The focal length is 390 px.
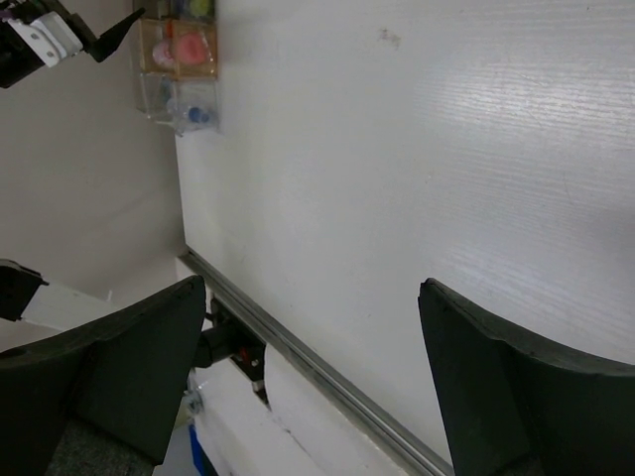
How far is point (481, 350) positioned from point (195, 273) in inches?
31.60

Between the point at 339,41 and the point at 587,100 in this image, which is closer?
the point at 587,100

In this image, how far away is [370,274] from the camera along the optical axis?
16.21 inches

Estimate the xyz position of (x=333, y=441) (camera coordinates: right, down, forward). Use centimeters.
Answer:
(1.0, 28.6, 53.5)

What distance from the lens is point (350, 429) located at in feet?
1.63

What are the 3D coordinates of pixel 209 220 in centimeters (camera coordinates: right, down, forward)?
(-21.6, -2.7, 72.4)

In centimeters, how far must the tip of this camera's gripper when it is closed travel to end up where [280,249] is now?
40.1

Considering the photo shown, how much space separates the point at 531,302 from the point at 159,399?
0.26 meters

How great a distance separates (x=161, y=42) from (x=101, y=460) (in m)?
0.68

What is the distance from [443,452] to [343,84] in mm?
379

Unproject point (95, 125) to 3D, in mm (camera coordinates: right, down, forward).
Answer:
(-431, -205, 721)

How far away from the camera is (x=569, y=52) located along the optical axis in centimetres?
23.2

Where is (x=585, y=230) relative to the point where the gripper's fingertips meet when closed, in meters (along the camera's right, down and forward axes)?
(0.171, -0.022, 0.096)

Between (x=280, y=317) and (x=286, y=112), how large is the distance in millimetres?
301

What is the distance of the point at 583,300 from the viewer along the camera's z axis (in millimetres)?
254

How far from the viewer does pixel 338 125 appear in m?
0.40

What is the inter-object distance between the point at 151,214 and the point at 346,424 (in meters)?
0.60

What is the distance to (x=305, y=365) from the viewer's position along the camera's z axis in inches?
22.24

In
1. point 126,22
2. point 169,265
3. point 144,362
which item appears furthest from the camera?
point 169,265

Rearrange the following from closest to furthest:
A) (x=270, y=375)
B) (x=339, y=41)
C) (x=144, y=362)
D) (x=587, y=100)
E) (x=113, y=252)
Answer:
(x=144, y=362) < (x=587, y=100) < (x=339, y=41) < (x=270, y=375) < (x=113, y=252)

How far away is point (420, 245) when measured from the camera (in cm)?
35.2

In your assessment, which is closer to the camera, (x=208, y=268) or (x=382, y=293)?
(x=382, y=293)

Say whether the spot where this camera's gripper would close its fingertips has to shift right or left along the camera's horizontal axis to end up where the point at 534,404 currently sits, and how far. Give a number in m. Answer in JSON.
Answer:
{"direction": "right", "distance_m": 0.041}

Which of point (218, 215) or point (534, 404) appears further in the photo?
point (218, 215)

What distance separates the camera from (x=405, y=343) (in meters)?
0.39

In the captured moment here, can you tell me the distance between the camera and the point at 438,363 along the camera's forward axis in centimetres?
12.3

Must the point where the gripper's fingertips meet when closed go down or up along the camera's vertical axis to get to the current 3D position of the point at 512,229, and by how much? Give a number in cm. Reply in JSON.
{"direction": "up", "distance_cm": 2.3}
